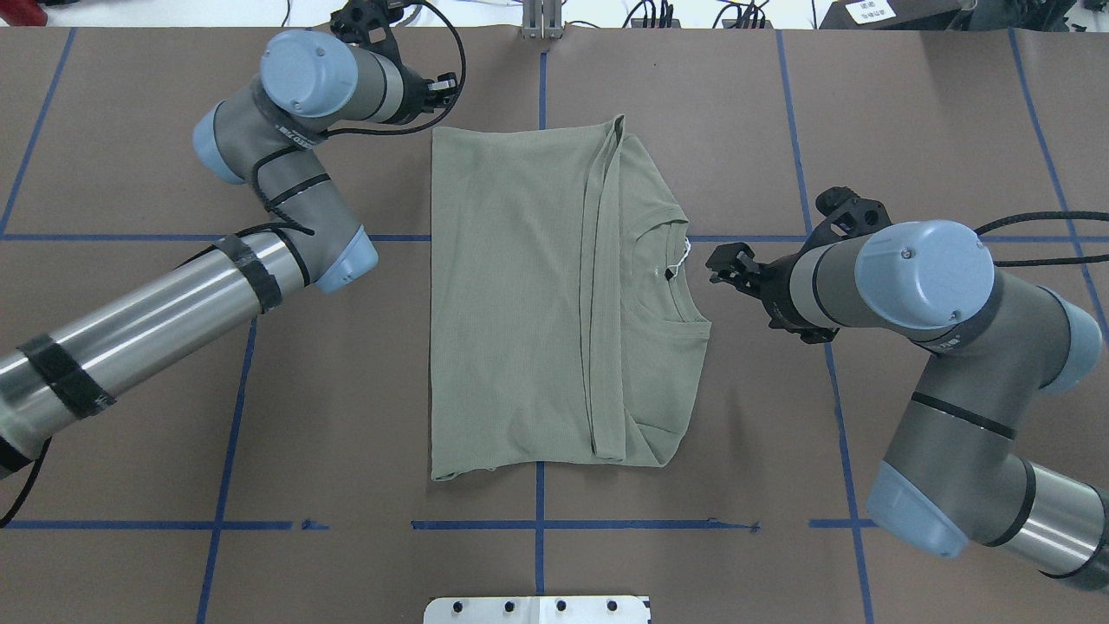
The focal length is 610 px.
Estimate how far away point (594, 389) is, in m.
0.807
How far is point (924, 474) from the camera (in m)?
0.459
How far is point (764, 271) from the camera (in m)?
0.614
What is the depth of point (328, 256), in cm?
63.4
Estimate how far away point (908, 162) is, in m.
0.951
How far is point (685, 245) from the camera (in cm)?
89.2
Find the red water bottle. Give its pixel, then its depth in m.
(16, 13), 1.121 m
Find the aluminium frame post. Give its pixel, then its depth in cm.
(541, 19), 99.1 cm
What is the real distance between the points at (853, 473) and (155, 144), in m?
1.129
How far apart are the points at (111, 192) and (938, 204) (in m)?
1.264
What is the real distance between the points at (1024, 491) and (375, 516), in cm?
66.4
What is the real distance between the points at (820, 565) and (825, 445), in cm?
14.8
